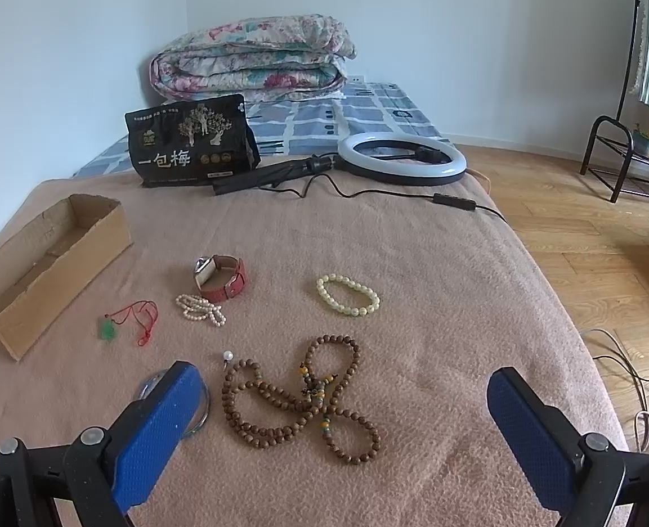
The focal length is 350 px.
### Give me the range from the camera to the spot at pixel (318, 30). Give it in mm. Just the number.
957

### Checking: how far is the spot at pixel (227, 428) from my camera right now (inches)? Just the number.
9.7

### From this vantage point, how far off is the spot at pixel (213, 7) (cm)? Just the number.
125.7

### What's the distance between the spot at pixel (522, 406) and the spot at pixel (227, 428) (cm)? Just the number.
23.1

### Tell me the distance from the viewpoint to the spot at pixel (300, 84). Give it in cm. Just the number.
110.4

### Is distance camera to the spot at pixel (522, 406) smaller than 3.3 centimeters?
Nope.

